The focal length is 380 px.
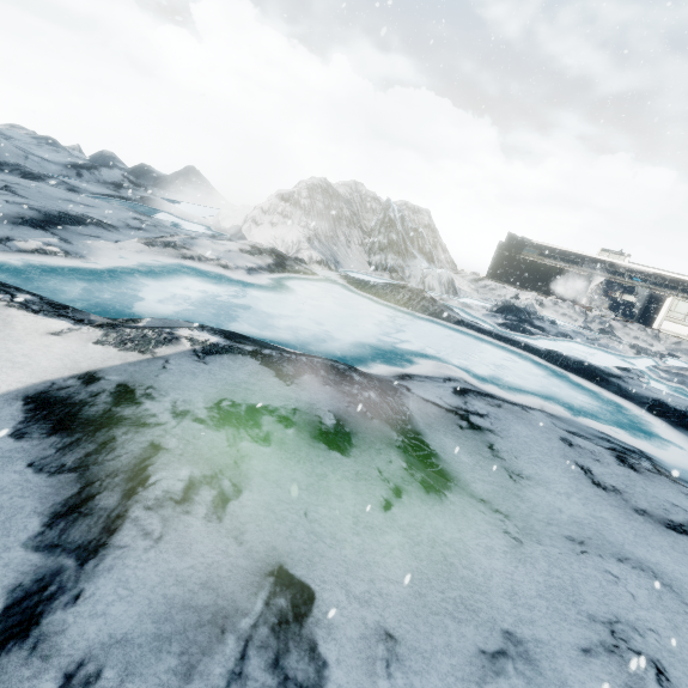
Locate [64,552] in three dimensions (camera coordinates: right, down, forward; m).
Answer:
(-1.98, 1.47, 2.74)

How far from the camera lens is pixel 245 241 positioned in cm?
2256

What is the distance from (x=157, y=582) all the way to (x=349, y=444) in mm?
2559

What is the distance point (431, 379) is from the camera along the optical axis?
8.94 meters

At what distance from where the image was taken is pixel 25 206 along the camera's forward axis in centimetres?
1302

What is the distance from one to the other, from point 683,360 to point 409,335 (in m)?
23.1

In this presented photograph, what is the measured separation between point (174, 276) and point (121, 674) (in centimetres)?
1198

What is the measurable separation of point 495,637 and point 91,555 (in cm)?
314

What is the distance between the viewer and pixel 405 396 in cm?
729

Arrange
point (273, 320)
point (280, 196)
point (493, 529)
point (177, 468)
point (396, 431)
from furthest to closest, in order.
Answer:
1. point (280, 196)
2. point (273, 320)
3. point (396, 431)
4. point (493, 529)
5. point (177, 468)

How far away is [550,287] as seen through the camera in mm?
34480

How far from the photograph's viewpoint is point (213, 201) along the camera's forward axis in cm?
4659

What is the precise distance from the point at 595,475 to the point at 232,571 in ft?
19.6

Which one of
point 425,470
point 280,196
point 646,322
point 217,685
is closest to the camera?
point 217,685

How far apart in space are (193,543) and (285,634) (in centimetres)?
96

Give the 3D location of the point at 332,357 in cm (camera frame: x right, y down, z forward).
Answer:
(-30, 32, 959)

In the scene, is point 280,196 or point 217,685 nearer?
point 217,685

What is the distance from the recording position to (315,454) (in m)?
4.45

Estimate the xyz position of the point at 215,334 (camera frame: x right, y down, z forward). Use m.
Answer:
(-2.06, -0.16, 6.15)

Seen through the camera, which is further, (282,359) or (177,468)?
(282,359)

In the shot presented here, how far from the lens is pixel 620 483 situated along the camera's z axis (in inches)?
243

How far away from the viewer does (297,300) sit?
46.1 ft

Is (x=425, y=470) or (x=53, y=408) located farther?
(x=425, y=470)
